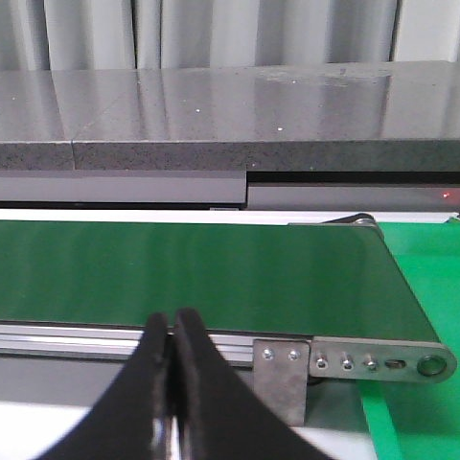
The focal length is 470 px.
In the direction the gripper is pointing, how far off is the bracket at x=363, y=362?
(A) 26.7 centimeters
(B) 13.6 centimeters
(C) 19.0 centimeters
B
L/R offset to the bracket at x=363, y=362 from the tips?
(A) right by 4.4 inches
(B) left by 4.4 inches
A
